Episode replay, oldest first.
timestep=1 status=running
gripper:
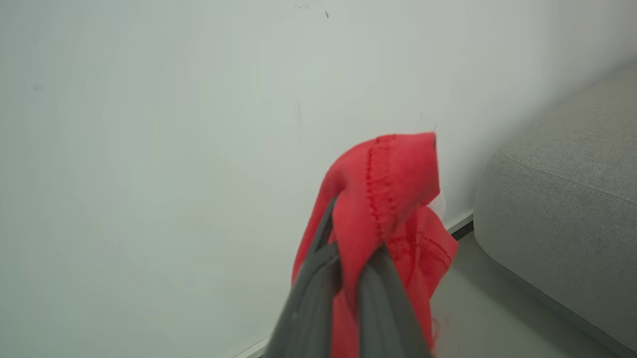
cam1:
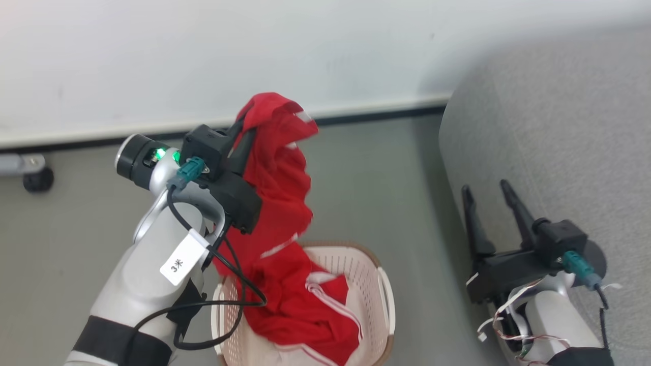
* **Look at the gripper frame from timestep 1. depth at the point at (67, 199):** 40.0 cm
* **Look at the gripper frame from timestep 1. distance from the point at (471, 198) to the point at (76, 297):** 81.3 cm
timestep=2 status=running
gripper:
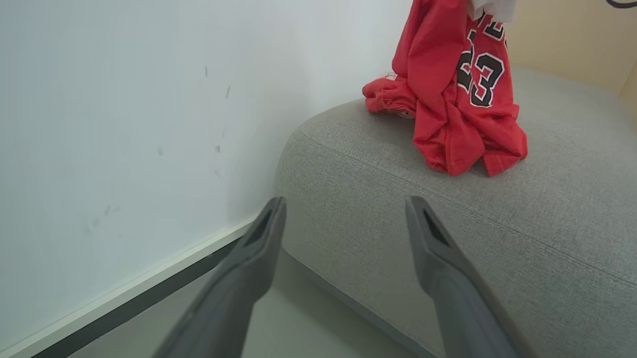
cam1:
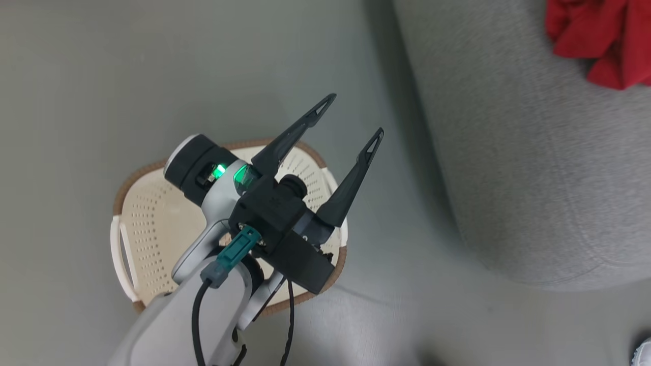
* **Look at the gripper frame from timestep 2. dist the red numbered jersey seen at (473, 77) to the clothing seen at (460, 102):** 3.8 cm
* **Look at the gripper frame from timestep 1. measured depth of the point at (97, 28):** 35.8 cm
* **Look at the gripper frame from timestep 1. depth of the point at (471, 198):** 74.5 cm
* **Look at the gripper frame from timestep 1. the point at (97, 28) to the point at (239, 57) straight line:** 15.9 cm
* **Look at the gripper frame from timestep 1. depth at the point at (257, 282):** 56.6 cm
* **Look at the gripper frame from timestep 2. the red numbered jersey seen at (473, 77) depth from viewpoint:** 37.0 cm
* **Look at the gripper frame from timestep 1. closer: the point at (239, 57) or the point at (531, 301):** the point at (239, 57)
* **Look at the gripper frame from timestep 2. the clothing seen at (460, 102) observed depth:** 36.7 cm
